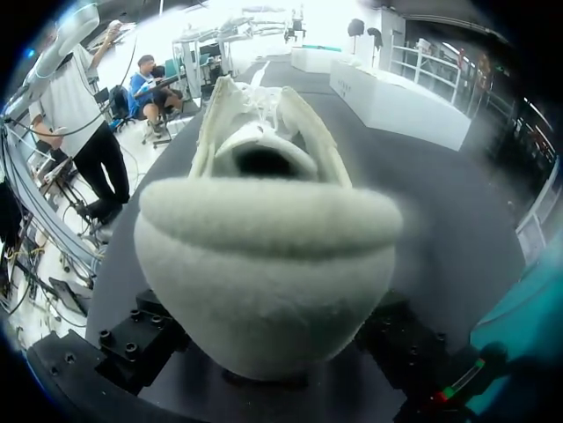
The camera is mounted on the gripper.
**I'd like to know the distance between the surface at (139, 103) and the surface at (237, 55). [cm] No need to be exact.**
241 cm

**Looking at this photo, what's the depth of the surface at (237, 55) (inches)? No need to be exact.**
106 in

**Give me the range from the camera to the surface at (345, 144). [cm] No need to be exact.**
25 cm

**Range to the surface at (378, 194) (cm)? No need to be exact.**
18 cm

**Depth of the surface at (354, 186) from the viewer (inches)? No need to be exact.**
8 in

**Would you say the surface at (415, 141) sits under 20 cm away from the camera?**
no

